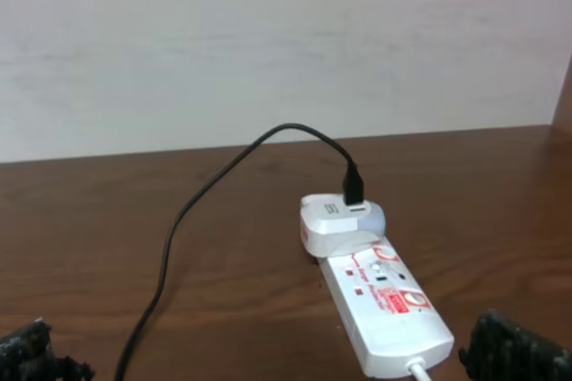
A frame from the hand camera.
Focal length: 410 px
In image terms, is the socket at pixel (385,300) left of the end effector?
no
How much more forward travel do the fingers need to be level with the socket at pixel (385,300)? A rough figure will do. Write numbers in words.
eighteen centimetres
